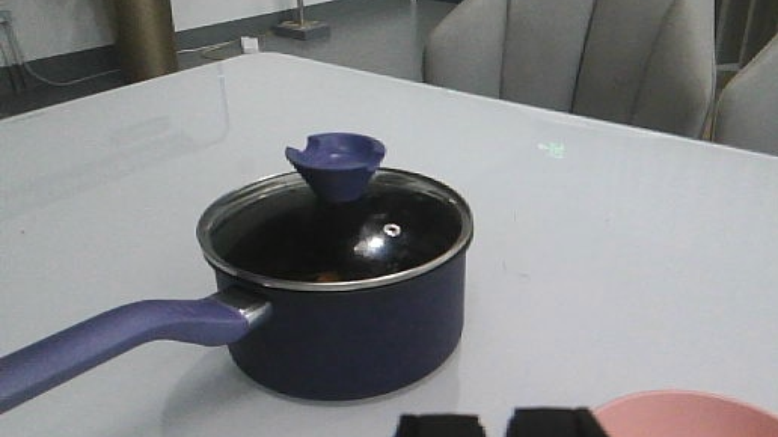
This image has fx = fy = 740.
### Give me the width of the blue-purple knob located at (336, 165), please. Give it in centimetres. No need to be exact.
Looks like 5 cm.

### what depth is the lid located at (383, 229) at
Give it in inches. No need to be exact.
Around 18 in.

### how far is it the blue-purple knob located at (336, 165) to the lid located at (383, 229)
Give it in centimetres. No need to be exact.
roughly 5 cm

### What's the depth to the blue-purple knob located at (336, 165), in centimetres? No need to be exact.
Around 44 cm.

